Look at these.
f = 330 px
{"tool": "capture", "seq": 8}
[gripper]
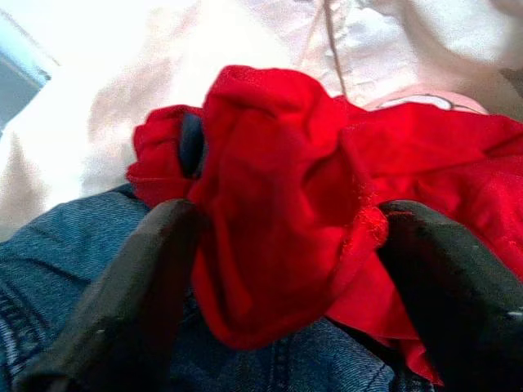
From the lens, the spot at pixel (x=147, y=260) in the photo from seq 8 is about 67 mm away.
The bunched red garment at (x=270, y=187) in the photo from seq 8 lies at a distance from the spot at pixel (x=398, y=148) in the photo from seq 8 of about 101 mm.
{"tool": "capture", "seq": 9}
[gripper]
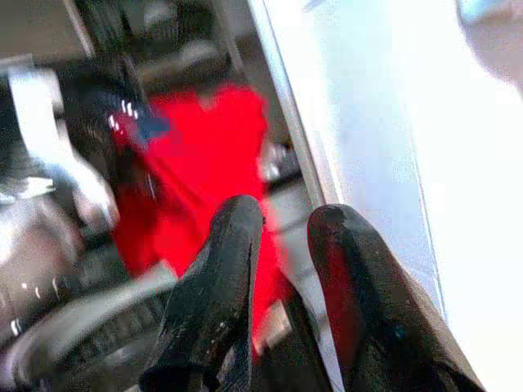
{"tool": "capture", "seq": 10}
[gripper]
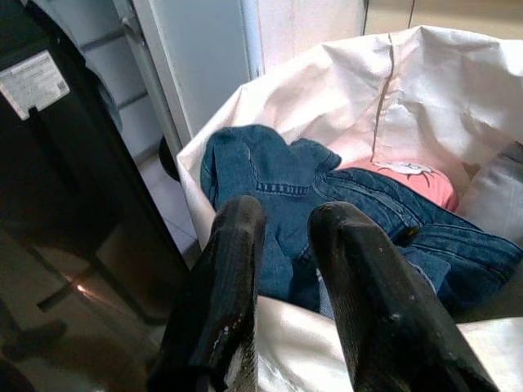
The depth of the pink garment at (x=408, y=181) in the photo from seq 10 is 390 mm.
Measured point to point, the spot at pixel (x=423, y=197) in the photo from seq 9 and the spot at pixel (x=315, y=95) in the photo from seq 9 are 161 mm apart.
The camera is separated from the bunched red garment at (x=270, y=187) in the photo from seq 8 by 100 mm.
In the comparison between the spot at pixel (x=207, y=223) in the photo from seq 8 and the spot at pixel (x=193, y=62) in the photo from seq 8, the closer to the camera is the spot at pixel (x=207, y=223) in the photo from seq 8.
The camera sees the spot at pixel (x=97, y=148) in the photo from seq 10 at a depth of 453 mm.
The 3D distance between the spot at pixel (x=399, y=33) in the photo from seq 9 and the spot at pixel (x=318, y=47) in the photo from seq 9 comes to 105 mm.
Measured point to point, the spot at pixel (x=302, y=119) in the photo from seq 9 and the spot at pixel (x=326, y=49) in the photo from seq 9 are 88 mm apart.
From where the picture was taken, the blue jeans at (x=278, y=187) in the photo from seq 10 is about 276 mm away.
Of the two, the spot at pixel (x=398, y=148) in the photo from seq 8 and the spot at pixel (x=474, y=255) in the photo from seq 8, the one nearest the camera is the spot at pixel (x=474, y=255) in the photo from seq 8.
